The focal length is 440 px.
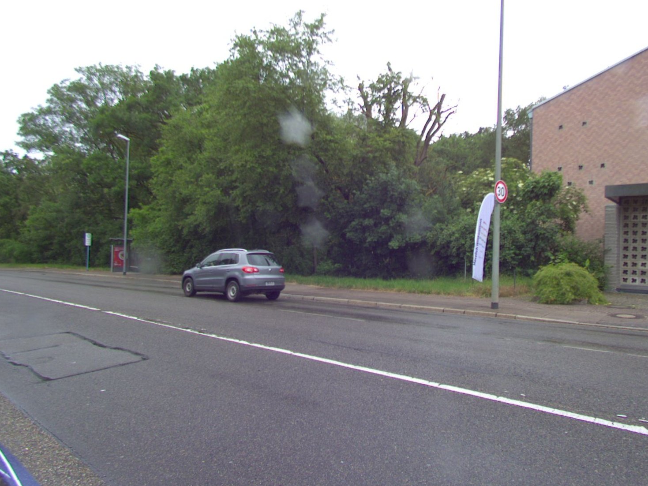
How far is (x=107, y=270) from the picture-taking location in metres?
43.1

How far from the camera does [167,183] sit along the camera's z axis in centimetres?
3234

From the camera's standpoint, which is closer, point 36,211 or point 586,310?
point 586,310

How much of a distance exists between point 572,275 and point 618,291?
487cm

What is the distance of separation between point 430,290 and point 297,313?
6402 mm

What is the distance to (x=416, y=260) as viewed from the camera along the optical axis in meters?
21.7

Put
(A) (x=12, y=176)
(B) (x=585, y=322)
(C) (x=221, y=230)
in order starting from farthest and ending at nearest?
1. (A) (x=12, y=176)
2. (C) (x=221, y=230)
3. (B) (x=585, y=322)

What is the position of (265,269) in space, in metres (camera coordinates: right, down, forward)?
(-1.70, 0.75, 13.23)

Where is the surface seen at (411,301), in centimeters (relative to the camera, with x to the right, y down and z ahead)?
(283, 182, 1401)

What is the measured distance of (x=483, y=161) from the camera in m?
50.5

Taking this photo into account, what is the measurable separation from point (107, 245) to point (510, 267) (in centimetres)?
3999

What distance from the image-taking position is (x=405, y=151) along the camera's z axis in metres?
22.7

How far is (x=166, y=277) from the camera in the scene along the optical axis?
33.2 metres

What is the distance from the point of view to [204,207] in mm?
25567

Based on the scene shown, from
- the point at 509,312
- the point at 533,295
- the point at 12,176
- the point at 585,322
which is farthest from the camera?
the point at 12,176

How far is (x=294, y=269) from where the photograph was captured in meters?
14.0

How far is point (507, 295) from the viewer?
47.9ft

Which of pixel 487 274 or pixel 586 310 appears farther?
pixel 487 274

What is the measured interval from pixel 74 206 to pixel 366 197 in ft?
141

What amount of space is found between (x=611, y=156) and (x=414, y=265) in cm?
1062

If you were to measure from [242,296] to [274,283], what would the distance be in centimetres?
118

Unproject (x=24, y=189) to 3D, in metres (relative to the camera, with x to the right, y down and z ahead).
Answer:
(-36.82, -6.43, 57.14)

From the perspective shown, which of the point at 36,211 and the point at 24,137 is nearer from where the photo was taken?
the point at 24,137
